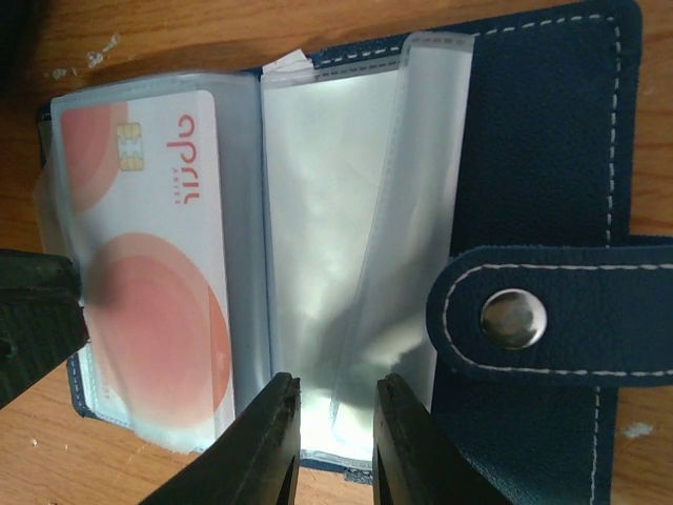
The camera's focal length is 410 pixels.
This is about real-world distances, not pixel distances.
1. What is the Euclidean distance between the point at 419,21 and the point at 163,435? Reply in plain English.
About 12.0 cm apart.
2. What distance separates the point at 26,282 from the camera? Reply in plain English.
Looks like 10.8 cm.
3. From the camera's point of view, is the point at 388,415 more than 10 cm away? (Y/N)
N
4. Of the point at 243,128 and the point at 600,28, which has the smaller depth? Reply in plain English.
Closer: the point at 600,28
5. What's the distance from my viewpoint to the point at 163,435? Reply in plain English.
It's roughly 11.1 cm from the lens.
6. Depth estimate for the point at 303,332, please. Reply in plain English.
Estimated at 10.0 cm.
